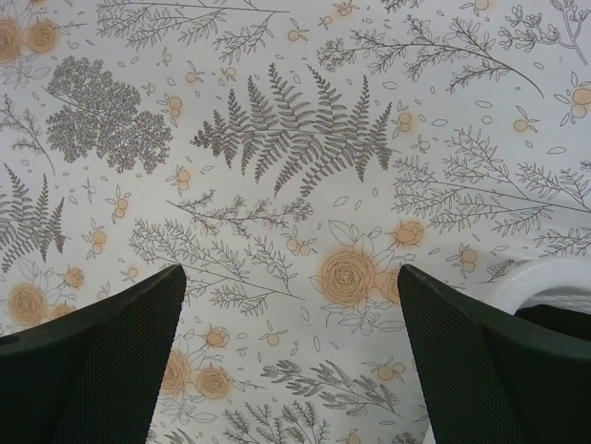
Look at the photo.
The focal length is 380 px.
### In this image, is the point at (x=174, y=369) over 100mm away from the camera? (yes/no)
yes

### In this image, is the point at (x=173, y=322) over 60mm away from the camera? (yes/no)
yes

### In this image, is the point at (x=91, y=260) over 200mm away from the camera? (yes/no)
yes

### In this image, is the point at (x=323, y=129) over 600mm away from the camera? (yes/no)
no

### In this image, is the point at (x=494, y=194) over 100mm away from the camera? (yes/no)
yes

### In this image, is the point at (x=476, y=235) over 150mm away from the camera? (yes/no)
yes

